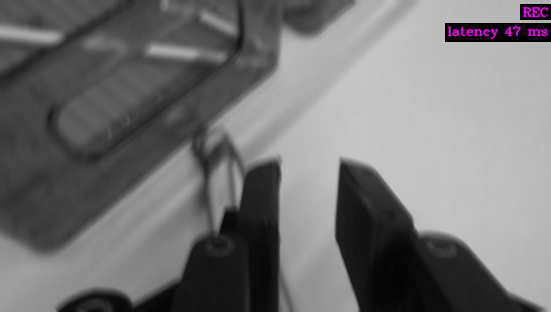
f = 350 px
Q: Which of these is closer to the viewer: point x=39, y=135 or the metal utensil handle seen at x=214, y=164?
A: Closer: point x=39, y=135
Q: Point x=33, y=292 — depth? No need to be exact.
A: I'd say 138 mm.
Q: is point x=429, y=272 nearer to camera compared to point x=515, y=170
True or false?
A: true
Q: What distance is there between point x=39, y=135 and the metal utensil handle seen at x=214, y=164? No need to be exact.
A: ~74 mm
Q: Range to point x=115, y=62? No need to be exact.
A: I'd estimate 113 mm.
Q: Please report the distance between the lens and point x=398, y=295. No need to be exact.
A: Approximately 77 mm.
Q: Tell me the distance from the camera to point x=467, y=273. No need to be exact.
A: Point x=467, y=273 sits about 61 mm away.
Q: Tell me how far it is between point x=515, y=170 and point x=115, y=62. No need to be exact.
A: Estimated: 186 mm.
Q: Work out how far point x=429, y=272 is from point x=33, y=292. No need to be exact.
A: approx 150 mm
